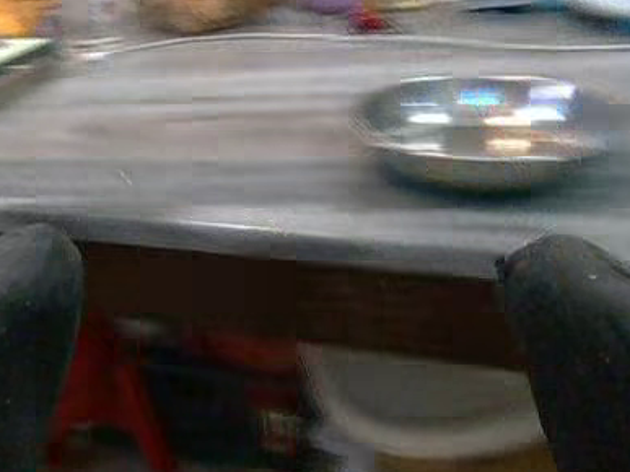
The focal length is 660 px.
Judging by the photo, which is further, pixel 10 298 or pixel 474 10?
pixel 474 10

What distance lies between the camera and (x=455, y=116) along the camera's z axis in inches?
14.64

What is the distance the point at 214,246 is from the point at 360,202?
69 mm

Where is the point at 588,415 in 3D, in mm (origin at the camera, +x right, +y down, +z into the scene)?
(32, 21, 82)

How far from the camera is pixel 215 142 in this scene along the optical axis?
379 mm

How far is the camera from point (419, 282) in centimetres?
28.1

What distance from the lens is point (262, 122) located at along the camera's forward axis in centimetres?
40.1

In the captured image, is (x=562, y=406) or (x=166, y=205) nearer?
(x=562, y=406)

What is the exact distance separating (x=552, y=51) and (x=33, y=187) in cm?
38.6

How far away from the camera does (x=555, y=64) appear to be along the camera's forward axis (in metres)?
0.475

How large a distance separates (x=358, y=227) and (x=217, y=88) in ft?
0.805

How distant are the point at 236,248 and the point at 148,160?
0.099 m

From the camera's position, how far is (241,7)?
2.201 feet

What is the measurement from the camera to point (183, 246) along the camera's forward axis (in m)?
0.303

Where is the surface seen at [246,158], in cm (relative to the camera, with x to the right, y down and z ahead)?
(-3.8, -4.2, 35.3)

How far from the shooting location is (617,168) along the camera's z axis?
313 mm

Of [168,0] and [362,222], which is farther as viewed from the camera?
[168,0]

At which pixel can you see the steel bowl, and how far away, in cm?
(487, 127), 35.8 cm
